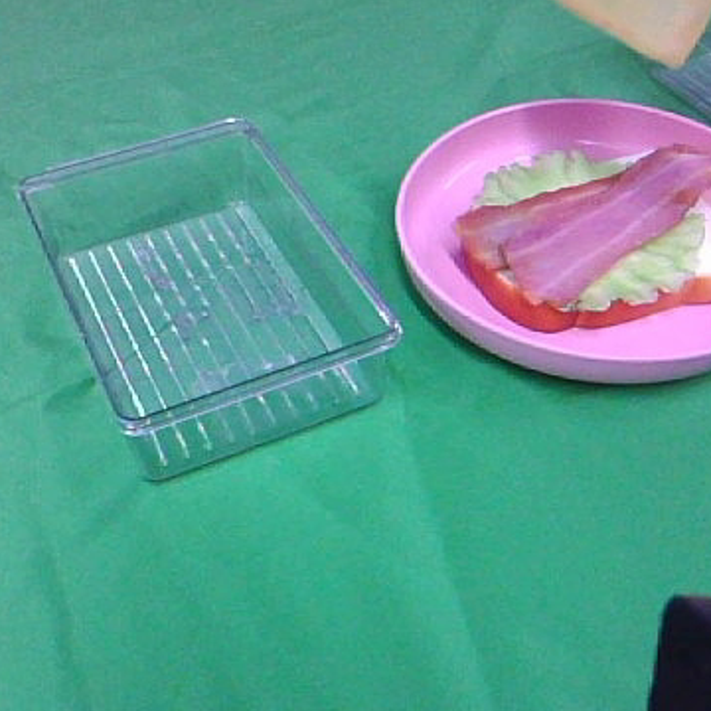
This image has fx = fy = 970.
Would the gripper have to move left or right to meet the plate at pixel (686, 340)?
Right.
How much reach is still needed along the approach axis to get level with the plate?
35.6 cm.
